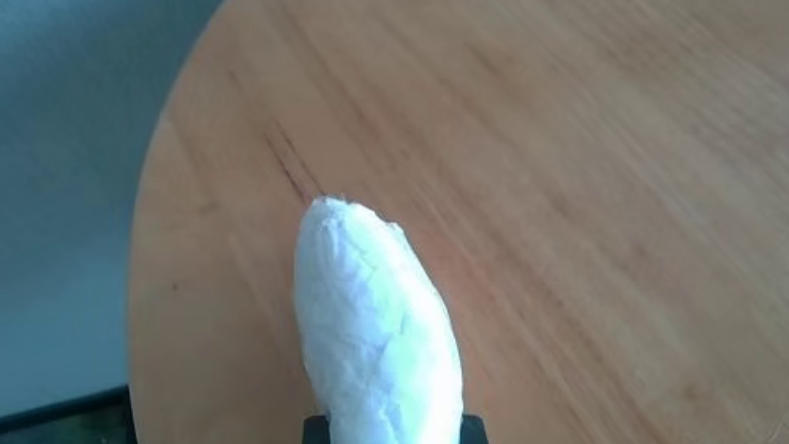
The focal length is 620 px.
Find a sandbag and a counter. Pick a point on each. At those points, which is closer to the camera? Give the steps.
Sandbag: at (381, 375), depth: about 15.9 cm
Counter: at (615, 161), depth: about 24.3 cm
Compare the depths: 15.9 < 24.3
Closer: sandbag
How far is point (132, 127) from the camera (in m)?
0.53
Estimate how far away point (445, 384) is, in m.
0.16
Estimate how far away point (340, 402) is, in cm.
16.0
